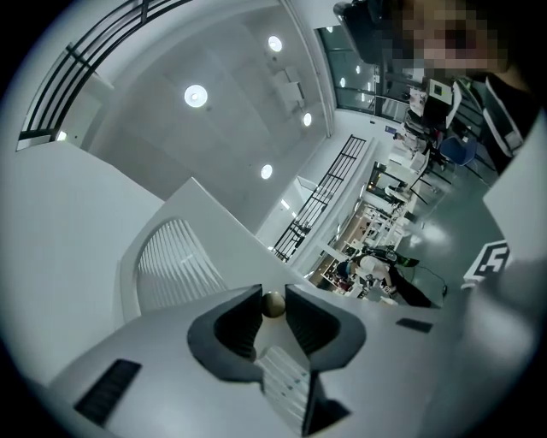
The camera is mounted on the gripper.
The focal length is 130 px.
Input: What's the range from the camera to the small brass knob near (x=273, y=304)?
a: 0.17m
b: 0.10m
Output: b
Input: please estimate depth for the point at (x=291, y=310)
a: 0.09m
b: 0.03m
c: 0.05m
d: 0.16m
Output: a
Input: quick q: the point at (x=303, y=140) under 12m from the cam?
a: Yes
b: No
Output: a
Input: Need to know how much deeper the point at (x=325, y=232) is than the point at (x=197, y=139).
a: 0.88m
b: 0.52m
c: 0.31m
d: 1.48m
Output: d
